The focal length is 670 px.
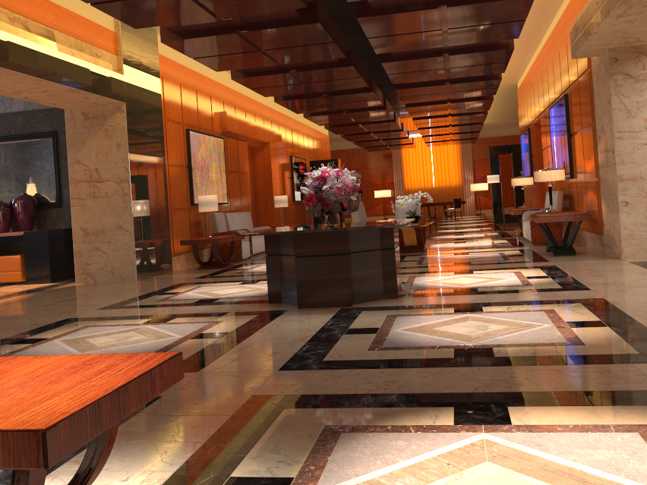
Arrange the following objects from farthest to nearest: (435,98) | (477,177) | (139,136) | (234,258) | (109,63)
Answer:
(477,177), (435,98), (234,258), (139,136), (109,63)

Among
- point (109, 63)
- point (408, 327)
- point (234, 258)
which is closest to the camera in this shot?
point (408, 327)

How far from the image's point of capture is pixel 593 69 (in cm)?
946

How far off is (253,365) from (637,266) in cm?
550

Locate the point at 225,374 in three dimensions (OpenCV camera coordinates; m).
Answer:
(-0.58, 0.78, 4.04)

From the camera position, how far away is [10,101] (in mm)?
11754

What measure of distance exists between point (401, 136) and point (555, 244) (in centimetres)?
1519

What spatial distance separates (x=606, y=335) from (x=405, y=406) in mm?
1872

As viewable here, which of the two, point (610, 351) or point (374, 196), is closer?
point (610, 351)

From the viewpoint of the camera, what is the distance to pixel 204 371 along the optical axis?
13.6ft

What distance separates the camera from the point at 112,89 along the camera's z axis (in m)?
9.79

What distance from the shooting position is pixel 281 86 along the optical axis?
41.4 ft

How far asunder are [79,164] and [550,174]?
719 cm

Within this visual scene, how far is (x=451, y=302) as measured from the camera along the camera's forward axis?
6177 mm

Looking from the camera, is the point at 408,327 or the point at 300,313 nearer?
the point at 408,327

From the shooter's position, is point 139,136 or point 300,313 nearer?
point 300,313

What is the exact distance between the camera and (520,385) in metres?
3.39

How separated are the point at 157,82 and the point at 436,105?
26.0 ft

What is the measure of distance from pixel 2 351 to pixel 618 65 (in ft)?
25.4

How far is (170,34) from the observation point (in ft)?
28.8

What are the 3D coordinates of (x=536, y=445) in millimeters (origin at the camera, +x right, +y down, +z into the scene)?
(803, 765, 2595)

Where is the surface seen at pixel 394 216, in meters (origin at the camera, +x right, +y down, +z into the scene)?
(3.57, -1.31, 33.85)

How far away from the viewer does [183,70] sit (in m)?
12.7
